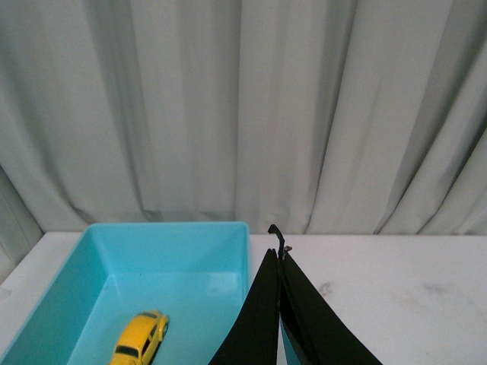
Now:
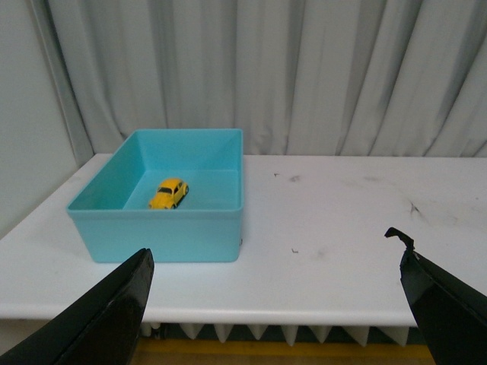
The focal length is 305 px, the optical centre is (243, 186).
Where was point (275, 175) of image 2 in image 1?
hidden
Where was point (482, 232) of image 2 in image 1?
out of view
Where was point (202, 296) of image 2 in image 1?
out of view
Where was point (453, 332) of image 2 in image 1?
on the gripper
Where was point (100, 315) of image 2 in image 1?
on the gripper
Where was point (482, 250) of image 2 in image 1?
out of view
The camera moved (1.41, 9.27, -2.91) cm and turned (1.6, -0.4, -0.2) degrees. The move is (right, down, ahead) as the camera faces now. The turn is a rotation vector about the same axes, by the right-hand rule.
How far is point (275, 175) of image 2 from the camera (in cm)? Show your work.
In image 1: hidden, so can't triangulate
Estimated depth ~ 70.9 cm
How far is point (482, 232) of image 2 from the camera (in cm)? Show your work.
In image 1: out of view, so can't triangulate
Estimated depth ~ 51.8 cm
